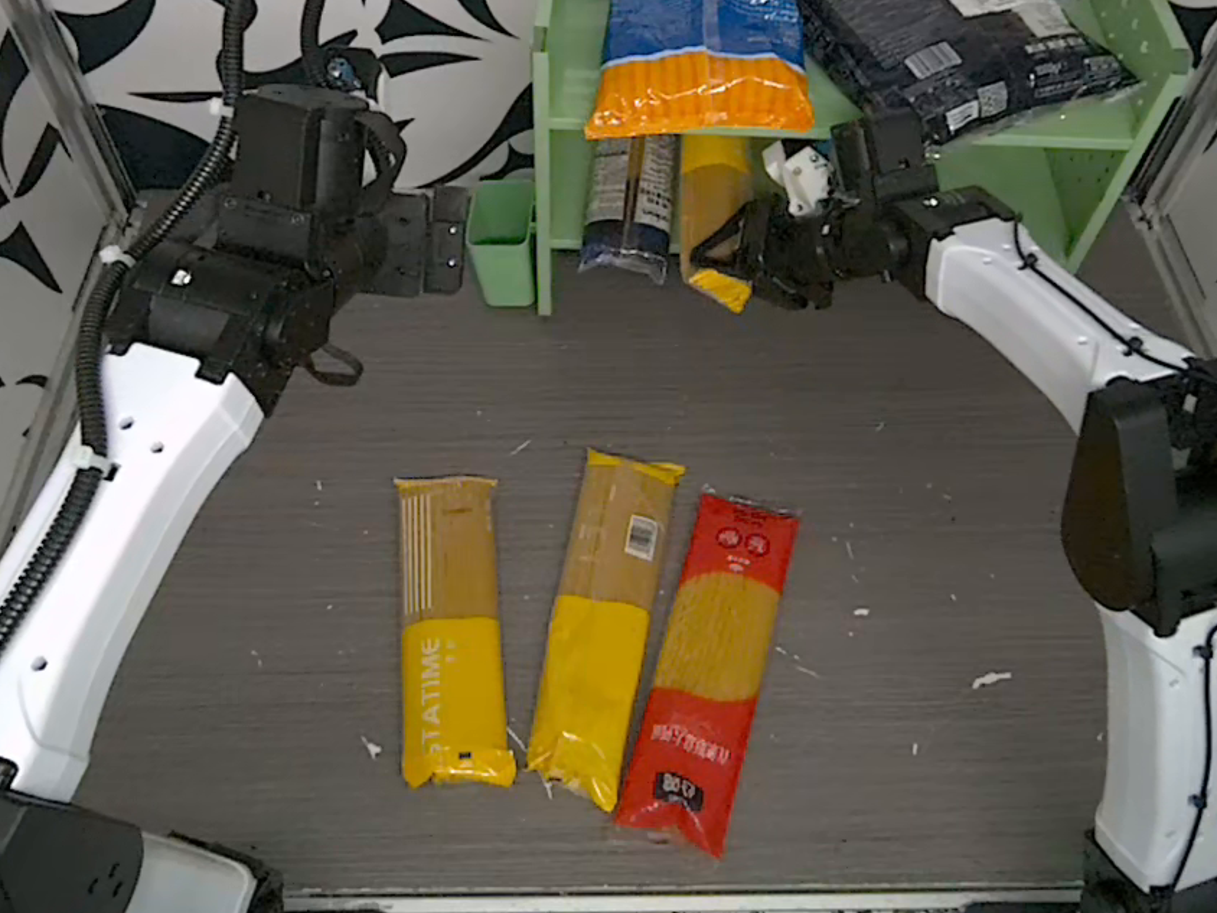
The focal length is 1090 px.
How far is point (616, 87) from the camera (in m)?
0.884
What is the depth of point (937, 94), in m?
0.854
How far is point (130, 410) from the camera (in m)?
0.466
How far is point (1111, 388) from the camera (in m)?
0.580
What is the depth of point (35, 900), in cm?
41.4
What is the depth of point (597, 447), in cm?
102.0
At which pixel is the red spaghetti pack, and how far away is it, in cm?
(692, 747), 82.1 cm
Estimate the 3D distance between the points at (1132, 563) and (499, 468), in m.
0.569
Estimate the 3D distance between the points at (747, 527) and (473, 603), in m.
0.242
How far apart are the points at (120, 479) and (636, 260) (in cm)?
58.9
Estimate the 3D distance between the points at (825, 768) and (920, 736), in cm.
8.0
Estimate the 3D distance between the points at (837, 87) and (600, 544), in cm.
43.7
